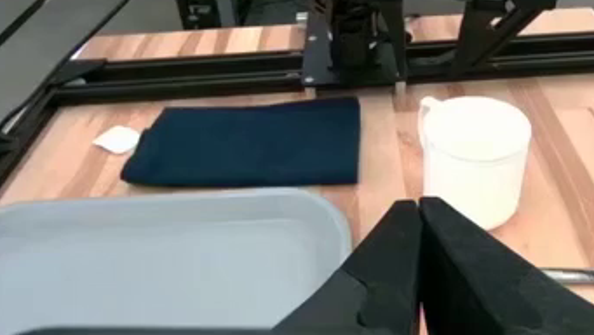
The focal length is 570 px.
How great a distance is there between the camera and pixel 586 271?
0.421m

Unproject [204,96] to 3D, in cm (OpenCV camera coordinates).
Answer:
(-10.9, -8.6, 69.3)

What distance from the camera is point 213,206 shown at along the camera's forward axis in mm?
520

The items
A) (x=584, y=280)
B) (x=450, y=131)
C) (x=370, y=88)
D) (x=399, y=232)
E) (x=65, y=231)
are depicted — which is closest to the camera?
(x=399, y=232)

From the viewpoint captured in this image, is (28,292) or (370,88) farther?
(370,88)

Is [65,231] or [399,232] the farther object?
[65,231]

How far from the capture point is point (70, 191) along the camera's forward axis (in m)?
0.582

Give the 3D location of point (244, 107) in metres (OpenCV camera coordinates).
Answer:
(-0.057, -0.069, 0.647)

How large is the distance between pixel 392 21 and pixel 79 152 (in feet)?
1.202

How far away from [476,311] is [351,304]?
0.050 ft

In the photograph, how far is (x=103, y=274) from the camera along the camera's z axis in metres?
0.490

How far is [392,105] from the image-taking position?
0.638m

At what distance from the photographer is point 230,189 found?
55.9 centimetres

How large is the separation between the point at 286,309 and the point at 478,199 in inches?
6.87

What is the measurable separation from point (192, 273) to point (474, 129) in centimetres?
26.5

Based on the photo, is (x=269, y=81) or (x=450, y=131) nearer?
(x=450, y=131)

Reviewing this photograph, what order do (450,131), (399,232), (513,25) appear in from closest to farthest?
(399,232) → (450,131) → (513,25)

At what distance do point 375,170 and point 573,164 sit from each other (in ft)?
0.637

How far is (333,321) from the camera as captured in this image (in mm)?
62

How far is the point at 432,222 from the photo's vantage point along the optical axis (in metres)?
0.090

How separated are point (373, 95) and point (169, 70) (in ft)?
0.861

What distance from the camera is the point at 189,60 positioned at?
2.410 feet

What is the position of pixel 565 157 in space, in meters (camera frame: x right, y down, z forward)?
(0.266, -0.009, 0.531)
